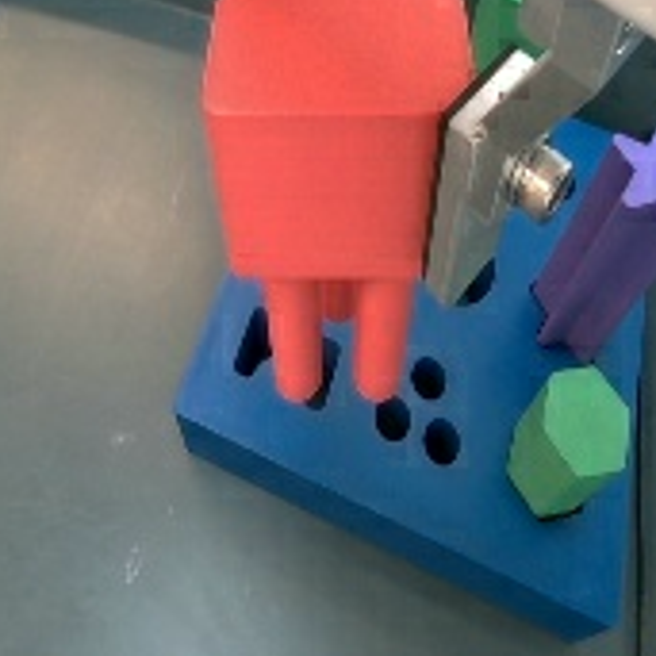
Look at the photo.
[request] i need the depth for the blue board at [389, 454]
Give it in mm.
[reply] It's roughly 305 millimeters from the lens.
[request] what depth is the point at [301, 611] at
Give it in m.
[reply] Around 0.325 meters.
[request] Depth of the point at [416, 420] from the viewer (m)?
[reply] It's about 0.312 meters away.
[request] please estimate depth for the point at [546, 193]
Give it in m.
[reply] It's about 0.104 meters away.
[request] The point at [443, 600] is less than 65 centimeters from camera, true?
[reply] Yes
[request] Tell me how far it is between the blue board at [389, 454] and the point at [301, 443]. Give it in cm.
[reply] About 4.5 centimeters apart.
